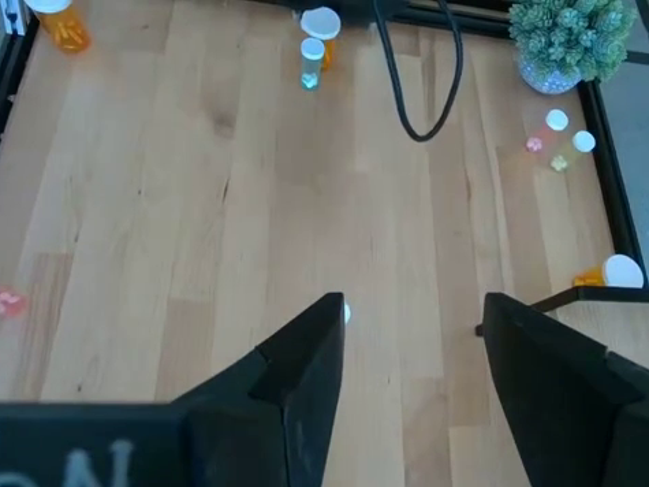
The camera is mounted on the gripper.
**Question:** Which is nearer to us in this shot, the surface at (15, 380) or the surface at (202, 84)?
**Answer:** the surface at (15, 380)

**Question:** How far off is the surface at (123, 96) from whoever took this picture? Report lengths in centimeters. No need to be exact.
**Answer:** 53 cm

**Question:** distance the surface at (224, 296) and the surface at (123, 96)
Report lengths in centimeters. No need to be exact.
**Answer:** 27 cm

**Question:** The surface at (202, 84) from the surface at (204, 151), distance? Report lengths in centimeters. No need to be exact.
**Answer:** 9 cm

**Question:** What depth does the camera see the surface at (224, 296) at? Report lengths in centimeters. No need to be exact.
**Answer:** 46 cm

